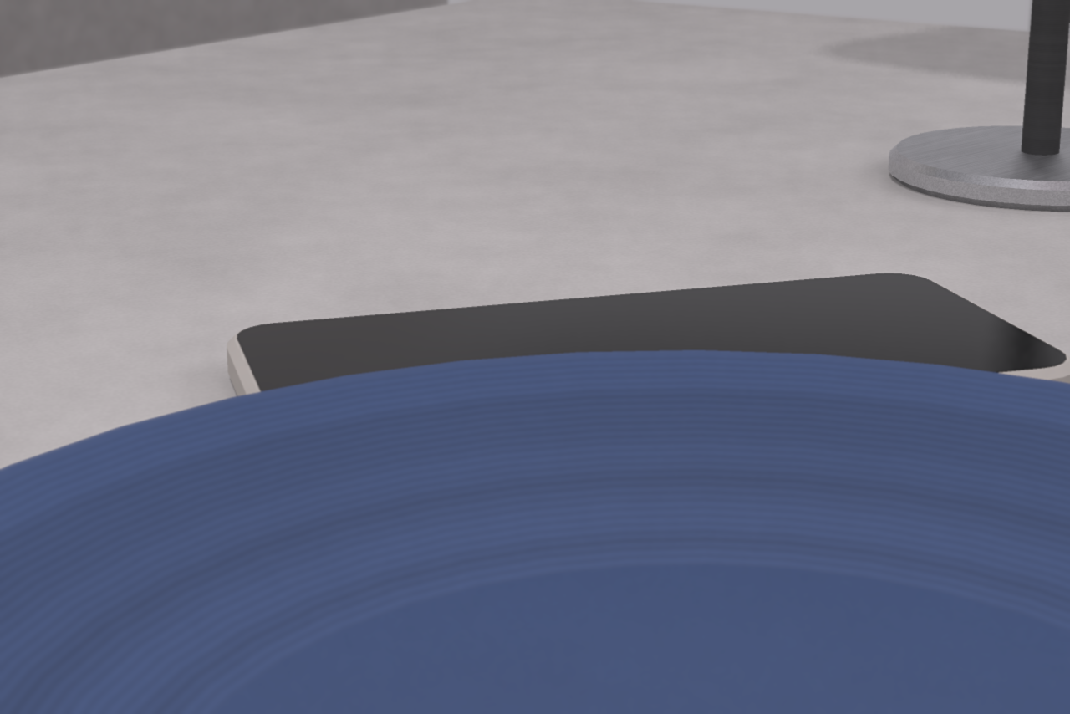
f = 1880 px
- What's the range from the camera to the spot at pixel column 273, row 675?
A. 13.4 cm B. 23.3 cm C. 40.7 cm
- B
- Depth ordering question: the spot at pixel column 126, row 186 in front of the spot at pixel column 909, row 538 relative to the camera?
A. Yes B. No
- B
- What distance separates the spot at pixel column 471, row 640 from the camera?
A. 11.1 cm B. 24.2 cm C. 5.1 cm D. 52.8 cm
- B
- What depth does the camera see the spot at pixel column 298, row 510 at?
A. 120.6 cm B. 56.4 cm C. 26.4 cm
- C
